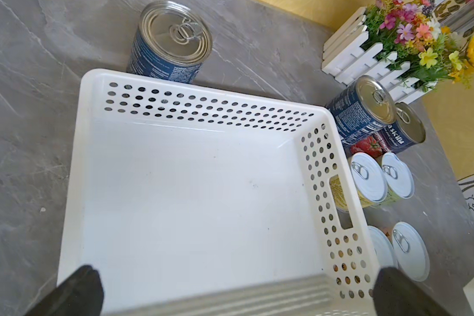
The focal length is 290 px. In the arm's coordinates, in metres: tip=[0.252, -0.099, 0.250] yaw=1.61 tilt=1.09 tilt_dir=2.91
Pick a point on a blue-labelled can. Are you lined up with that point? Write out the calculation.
Blue-labelled can: at (172, 42)
Going straight down, the gripper lands at: (115, 301)
Gap right in the image ≈ -0.003 m
Gap up in the image ≈ 0.230 m
Image right, in the arm's axes = (cos(yaw), sin(yaw)) = (cos(1.61), sin(1.61)) = (-0.039, 0.999)
Image up, in the arm's axes = (-sin(yaw), cos(yaw)) = (-0.999, -0.039)
Move = gap right × image right + gap up × image up = -0.003 × (-0.039, 0.999) + 0.230 × (-0.999, -0.039) = (-0.230, -0.012) m
Target = tip + move = (0.252, -0.099) + (-0.230, -0.012) = (0.022, -0.111) m
Distance to move = √((-0.230)² + (-0.012)²) = 0.230 m
Lined up (within 0.02 m)? 0.230 ≥ 0.02, so no
